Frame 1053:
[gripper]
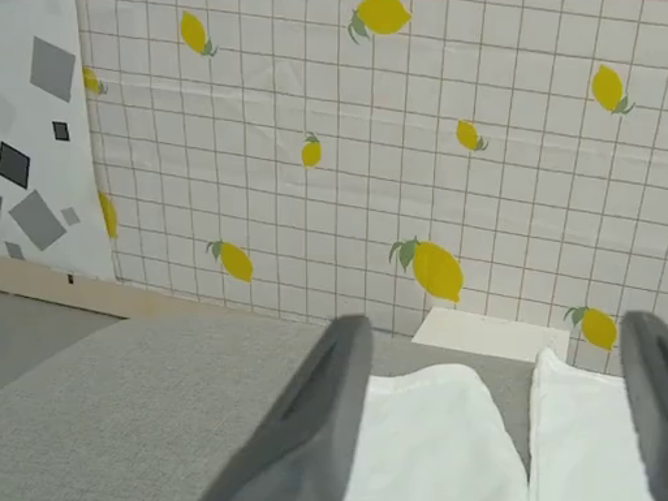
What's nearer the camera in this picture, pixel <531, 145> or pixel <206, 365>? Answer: Pixel <206, 365>
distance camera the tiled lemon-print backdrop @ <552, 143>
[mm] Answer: 865 mm
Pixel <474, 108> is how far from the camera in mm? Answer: 893 mm
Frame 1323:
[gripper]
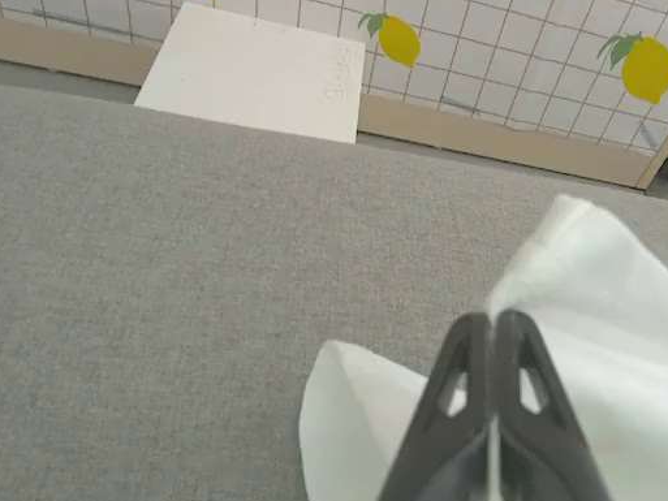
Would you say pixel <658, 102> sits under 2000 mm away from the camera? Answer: Yes
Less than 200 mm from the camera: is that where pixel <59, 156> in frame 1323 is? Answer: No
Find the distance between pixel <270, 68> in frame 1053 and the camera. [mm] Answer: 994 mm
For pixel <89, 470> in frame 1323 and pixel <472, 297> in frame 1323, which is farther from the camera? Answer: Pixel <472, 297> in frame 1323
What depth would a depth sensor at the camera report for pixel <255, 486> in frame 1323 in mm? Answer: 221 mm
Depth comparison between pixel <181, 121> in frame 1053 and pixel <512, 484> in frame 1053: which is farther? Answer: Pixel <181, 121> in frame 1053
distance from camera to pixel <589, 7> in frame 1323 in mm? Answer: 778 mm
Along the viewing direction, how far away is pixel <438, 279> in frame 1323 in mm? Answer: 293 mm
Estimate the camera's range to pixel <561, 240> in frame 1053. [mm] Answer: 904 mm
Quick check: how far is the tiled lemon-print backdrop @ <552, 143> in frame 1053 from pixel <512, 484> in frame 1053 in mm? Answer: 657 mm
